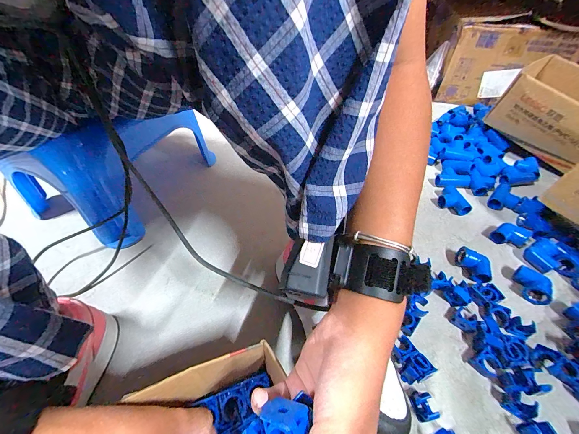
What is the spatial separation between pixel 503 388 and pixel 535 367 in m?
0.054

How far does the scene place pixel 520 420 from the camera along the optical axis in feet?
0.994

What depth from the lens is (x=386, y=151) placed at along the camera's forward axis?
208 millimetres

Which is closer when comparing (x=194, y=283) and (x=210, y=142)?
(x=194, y=283)

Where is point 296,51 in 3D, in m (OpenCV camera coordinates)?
(0.004, -0.086, 0.140)

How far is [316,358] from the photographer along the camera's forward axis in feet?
0.647

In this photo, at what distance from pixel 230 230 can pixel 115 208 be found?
0.618 feet

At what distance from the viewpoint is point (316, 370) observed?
19.6cm

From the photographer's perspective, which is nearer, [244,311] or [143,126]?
[244,311]

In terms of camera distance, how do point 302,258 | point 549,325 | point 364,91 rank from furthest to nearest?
point 549,325 → point 302,258 → point 364,91

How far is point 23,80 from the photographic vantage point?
256mm

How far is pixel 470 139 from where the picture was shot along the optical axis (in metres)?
0.675

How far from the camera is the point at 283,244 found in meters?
0.465

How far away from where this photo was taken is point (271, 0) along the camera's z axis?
125 mm

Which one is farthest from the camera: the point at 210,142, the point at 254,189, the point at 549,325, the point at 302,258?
the point at 210,142

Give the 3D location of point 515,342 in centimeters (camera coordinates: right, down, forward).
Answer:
(29.7, 16.4, 35.4)

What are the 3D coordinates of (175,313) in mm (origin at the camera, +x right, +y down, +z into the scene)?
(-164, 139, 389)

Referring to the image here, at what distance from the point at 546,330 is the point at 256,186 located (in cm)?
52.6

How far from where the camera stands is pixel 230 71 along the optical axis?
150 millimetres

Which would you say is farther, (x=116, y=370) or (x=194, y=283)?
(x=194, y=283)

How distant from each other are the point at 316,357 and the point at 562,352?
371 mm

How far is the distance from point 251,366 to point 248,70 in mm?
265

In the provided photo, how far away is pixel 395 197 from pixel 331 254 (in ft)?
0.213
